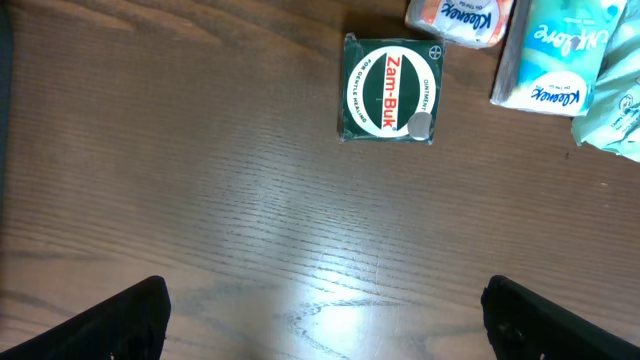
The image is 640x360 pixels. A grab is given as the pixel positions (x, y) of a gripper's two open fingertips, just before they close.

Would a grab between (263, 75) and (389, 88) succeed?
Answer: No

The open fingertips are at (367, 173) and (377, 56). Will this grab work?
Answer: No

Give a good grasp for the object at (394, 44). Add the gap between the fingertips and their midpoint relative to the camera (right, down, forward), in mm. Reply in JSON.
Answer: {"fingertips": [[324, 87], [447, 93]], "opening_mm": 83, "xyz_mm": [43, -61, 218]}

